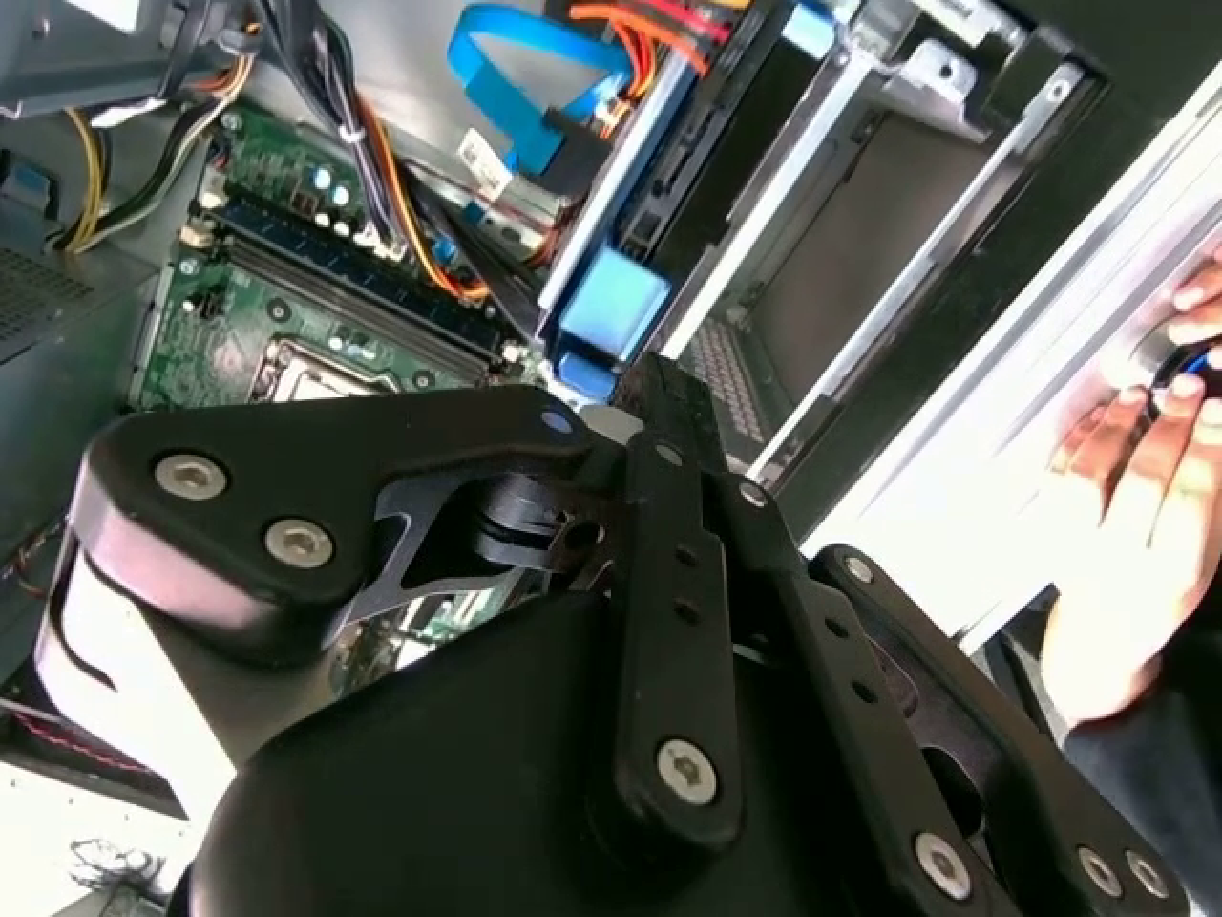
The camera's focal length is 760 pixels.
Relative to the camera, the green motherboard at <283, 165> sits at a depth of 13 inches.
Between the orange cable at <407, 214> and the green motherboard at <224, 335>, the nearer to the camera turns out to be the orange cable.
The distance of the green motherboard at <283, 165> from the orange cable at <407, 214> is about 3 inches.
